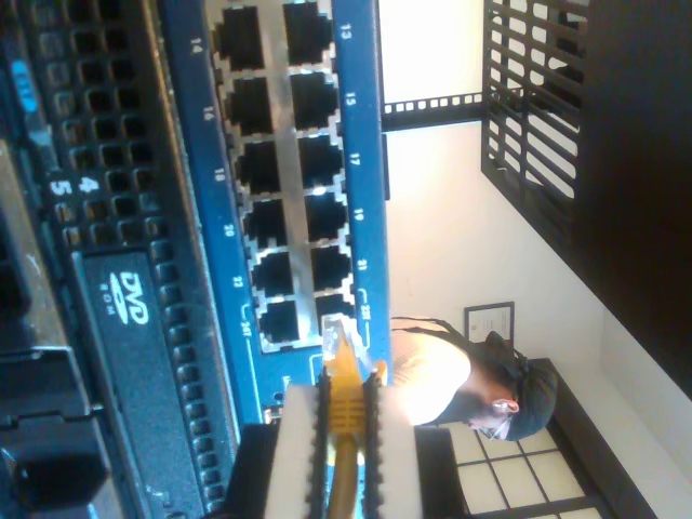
Input: What is the Euclidean distance between the white wall at pixel (454, 207) and the blue switch at pixel (283, 162)?
A: 308.9 cm
B: 446.0 cm
Output: A
Input: Pick the nearer of the blue switch at pixel (283, 162) and the white wall at pixel (454, 207).
A: the white wall
B: the blue switch
Output: B
Input: Now find how far point (670, 338) is from point (199, 163).
A: 26.2 cm
B: 50.2 cm
Output: A
Input: quick q: point (488, 61) farther from cam than point (39, 328)?
A: No
B: Yes
Output: B
Input: Please estimate how far point (612, 270) lies from point (488, 61).
A: 14.2 cm
B: 48.2 cm
C: 26.2 cm
Output: C
Input: Give the depth of point (612, 270) relative to the camera.
A: 106.9 cm
B: 21.9 cm
C: 37.2 cm
D: 63.0 cm
Output: C
Input: Find the depth of point (670, 338).
A: 15.6 cm
B: 32.0 cm
C: 46.0 cm
D: 22.3 cm
Output: B
